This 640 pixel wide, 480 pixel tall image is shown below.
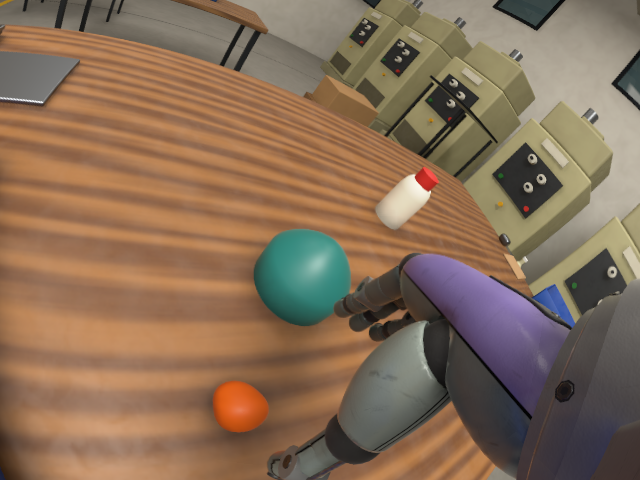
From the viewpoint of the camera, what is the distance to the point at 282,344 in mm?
320

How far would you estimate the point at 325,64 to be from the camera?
216.86 inches

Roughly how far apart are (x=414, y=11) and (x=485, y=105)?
2.938m

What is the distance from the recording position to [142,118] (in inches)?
15.92

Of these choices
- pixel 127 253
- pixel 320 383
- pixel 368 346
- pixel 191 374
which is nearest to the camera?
pixel 191 374

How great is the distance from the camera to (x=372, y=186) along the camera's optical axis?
0.743 meters

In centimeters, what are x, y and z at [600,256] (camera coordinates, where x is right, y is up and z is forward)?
(260.1, -15.3, 179.5)

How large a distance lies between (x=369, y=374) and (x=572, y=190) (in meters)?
3.221

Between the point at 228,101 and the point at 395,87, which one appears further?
the point at 395,87

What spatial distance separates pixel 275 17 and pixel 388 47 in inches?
123.40

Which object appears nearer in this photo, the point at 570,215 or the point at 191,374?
the point at 191,374

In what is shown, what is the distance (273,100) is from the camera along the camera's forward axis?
0.744 metres

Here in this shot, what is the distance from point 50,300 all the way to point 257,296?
23.8 centimetres

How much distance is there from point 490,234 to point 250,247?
1.330m

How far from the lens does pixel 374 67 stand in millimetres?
4386

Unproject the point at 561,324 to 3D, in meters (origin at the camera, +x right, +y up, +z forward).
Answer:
(0.062, -0.022, 0.054)

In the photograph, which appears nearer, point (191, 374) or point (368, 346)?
point (191, 374)

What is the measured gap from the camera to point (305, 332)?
0.350m

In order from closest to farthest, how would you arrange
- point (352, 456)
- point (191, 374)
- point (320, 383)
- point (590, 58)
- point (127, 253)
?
1. point (352, 456)
2. point (191, 374)
3. point (127, 253)
4. point (320, 383)
5. point (590, 58)

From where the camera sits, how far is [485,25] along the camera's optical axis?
396.5 cm

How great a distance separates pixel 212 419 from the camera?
0.730ft

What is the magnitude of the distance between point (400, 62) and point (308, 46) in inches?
137.60

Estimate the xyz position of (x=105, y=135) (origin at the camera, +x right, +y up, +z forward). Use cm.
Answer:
(-32.5, 15.8, 33.6)
